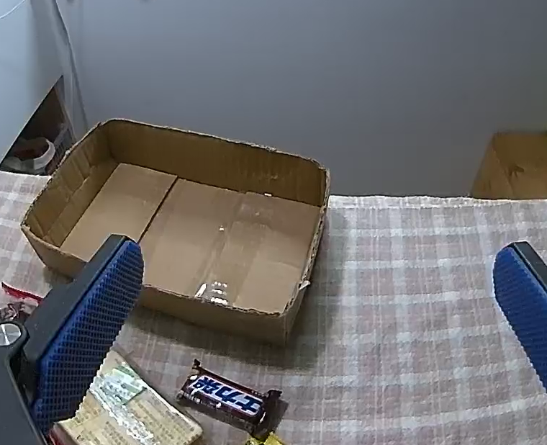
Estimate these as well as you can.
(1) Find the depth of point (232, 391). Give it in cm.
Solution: 31.9
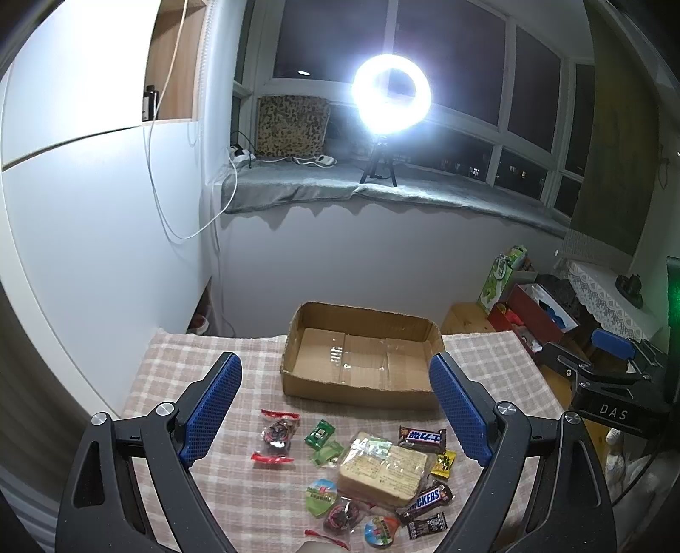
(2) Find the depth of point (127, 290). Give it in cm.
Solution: 33.7
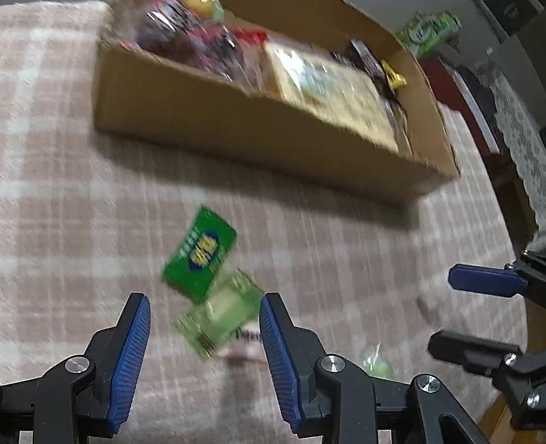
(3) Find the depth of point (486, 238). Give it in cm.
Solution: 36.9
